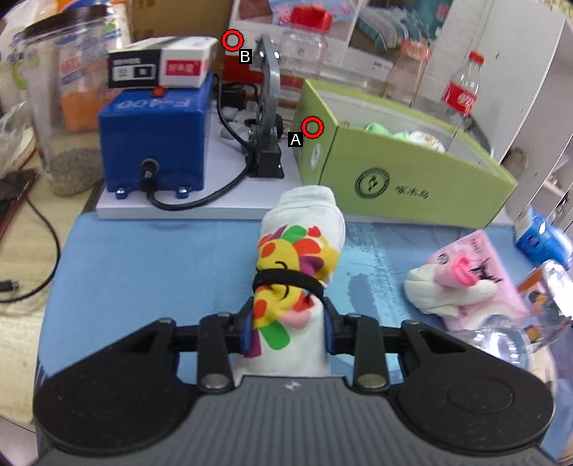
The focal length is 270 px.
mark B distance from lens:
13 in
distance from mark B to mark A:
10 in
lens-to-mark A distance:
10 in
